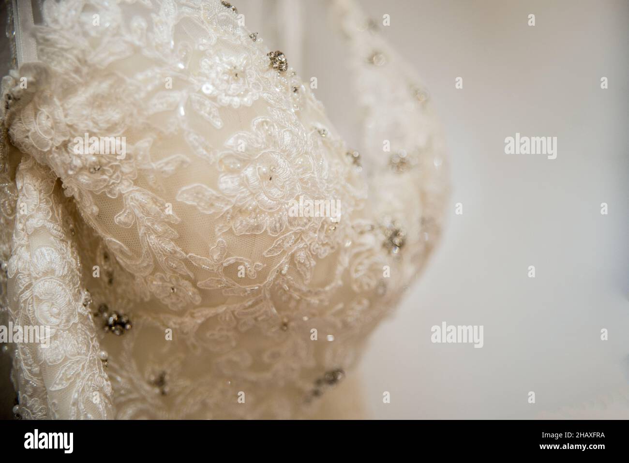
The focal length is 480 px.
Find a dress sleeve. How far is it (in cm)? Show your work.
Pixel: (51, 309)
Opposite edges: (26, 155), (68, 419)
Size in the image = √((68 - 26)² + (419 - 155)²) = 267 px
True size ≈ 14.0 cm
Distance = focal length · true size / size in the image = 480 · 14.0 / 267 = 25.2 cm
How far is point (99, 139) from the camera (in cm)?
23.5
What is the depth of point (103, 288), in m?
0.295
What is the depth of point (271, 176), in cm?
26.1
